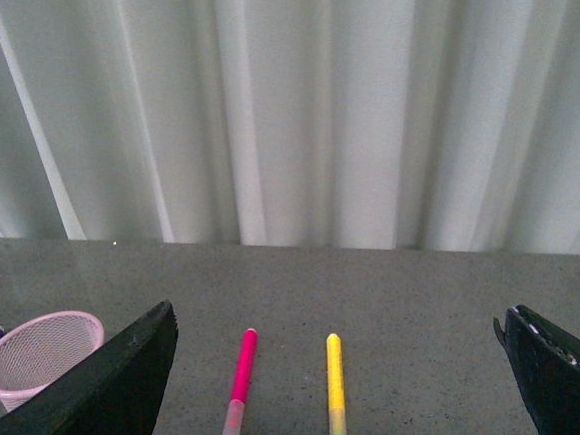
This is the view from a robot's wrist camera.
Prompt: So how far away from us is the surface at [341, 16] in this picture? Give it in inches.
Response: 20 in.

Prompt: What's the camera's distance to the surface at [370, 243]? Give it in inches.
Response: 26 in.

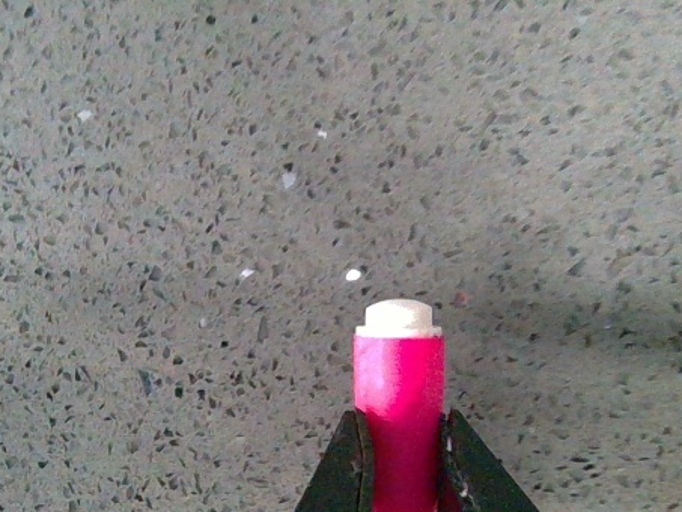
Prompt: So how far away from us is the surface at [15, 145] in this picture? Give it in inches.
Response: 6 in.

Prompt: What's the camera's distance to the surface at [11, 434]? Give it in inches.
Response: 5 in.

